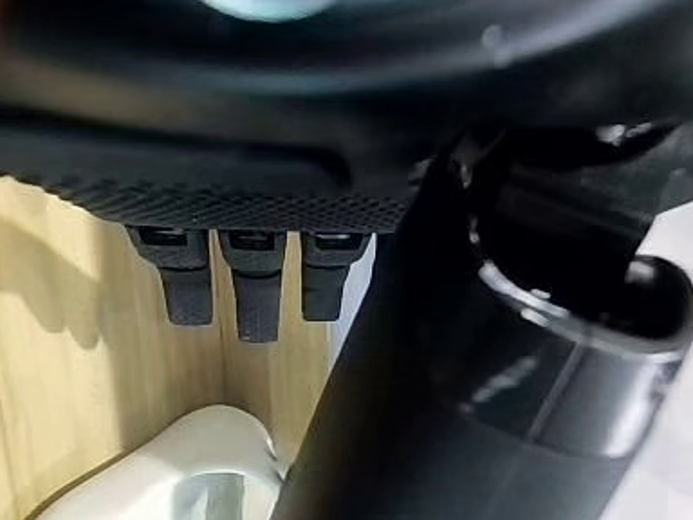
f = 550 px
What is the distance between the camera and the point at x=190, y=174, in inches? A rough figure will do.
approximately 3 in

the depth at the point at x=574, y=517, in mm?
approximately 60 mm

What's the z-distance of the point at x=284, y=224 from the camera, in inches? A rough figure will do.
approximately 4 in

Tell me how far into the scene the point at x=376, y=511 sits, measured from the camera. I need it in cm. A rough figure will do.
approximately 6 cm

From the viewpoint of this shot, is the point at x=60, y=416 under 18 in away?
yes

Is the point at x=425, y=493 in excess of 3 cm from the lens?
yes

